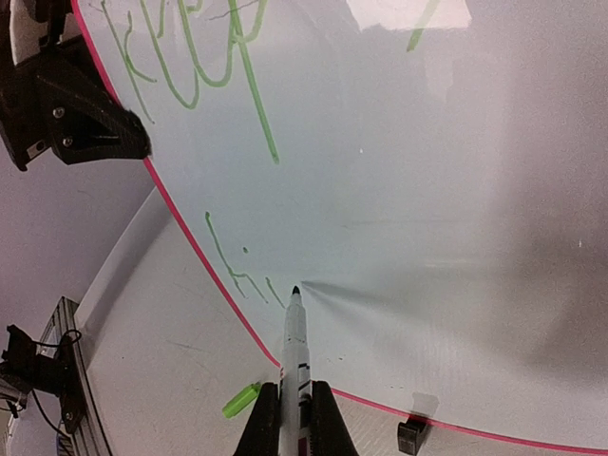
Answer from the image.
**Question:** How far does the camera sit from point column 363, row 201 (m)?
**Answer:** Roughly 0.099 m from the viewpoint.

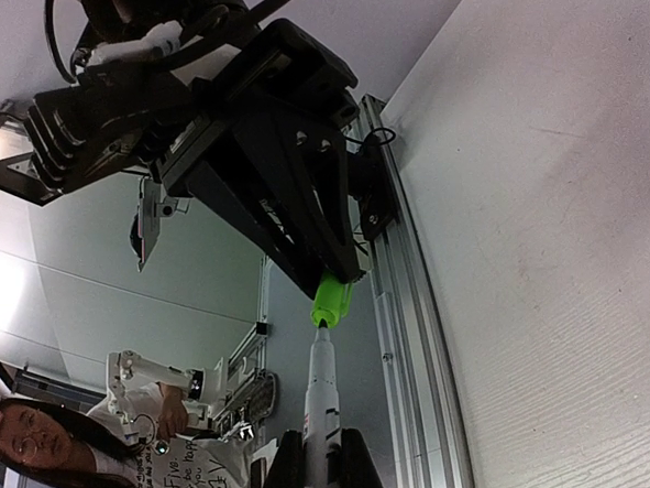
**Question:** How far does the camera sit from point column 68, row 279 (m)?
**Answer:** Roughly 1.605 m from the viewpoint.

